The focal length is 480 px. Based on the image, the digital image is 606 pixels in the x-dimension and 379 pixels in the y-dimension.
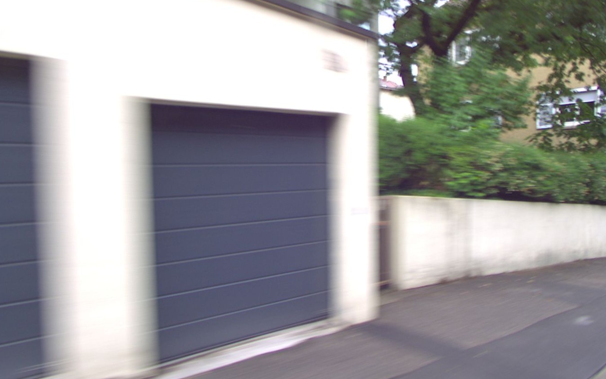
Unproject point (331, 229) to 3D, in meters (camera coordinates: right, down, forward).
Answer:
(0.33, 0.44, 5.48)

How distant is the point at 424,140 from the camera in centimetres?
906

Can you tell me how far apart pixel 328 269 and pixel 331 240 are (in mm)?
318

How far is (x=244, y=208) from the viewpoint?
15.5 ft

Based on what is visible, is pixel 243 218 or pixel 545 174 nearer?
pixel 243 218

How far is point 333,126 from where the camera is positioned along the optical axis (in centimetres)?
547

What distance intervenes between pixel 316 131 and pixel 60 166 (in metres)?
2.65

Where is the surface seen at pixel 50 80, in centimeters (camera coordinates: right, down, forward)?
(-182, -76, 345)

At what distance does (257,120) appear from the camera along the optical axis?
4801 millimetres

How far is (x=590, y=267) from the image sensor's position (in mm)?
10346

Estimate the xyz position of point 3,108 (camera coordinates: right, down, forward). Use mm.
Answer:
(-2095, -544, 3344)

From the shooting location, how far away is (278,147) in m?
4.95

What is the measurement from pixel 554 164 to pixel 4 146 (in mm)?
9645

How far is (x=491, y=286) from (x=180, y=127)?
5646mm

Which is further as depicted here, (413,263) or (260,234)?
(413,263)

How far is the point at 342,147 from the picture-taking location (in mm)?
5408

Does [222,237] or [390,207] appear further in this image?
[390,207]

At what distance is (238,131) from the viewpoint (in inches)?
183

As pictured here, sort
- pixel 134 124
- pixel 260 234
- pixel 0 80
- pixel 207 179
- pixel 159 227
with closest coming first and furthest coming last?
pixel 0 80
pixel 134 124
pixel 159 227
pixel 207 179
pixel 260 234

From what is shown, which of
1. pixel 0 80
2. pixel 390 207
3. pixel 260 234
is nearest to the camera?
pixel 0 80

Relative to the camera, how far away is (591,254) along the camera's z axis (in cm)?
1208

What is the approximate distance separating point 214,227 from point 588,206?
35.2 ft

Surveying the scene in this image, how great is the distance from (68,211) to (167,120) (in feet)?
3.78
